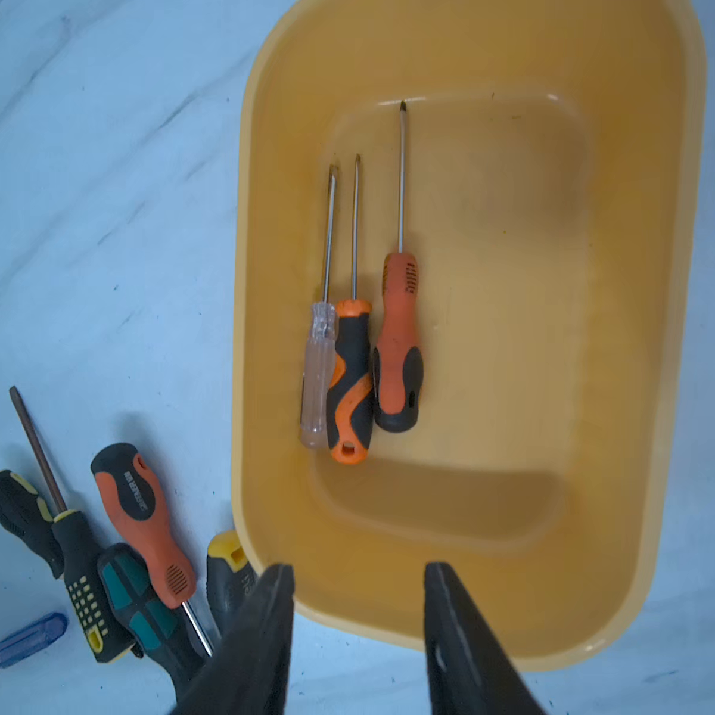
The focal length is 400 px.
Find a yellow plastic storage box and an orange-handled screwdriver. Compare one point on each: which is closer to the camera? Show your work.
Yellow plastic storage box: at (554, 93), depth ≈ 18.7 cm
Orange-handled screwdriver: at (129, 485), depth ≈ 24.3 cm
Depths: 18.7 < 24.3
Closer to the camera: yellow plastic storage box
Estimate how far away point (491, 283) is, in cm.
20.2
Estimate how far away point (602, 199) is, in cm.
18.1
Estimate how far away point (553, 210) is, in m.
0.193
